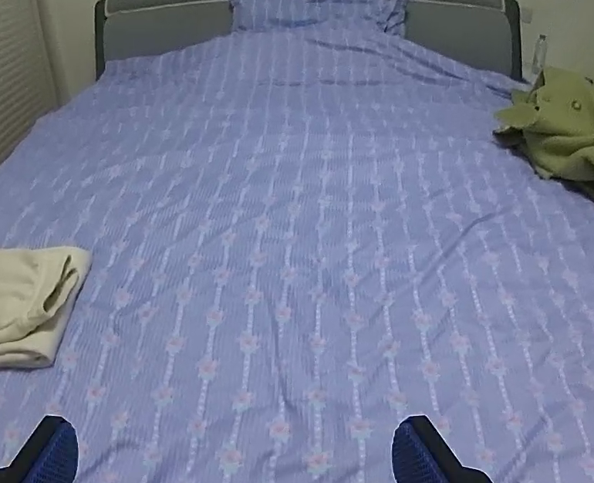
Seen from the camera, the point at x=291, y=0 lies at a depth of 69.1 inches.
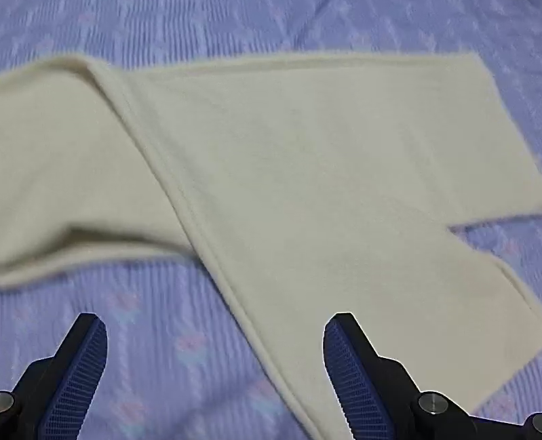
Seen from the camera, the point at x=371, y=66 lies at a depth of 17.6 inches.
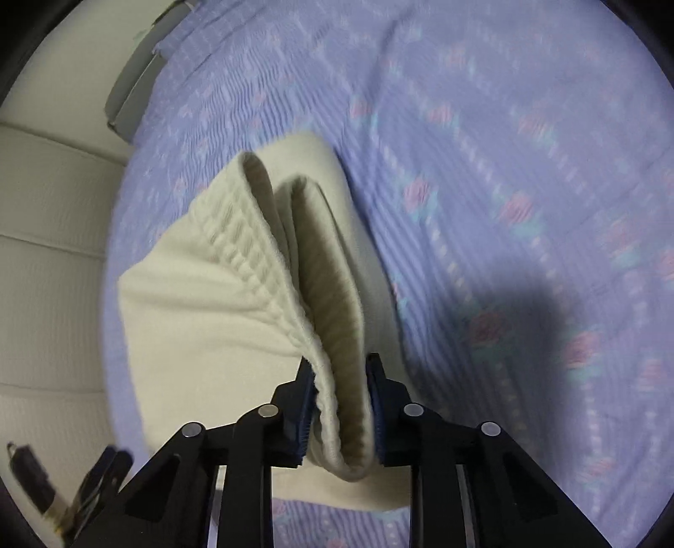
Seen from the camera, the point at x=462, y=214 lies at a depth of 4.5 inches.
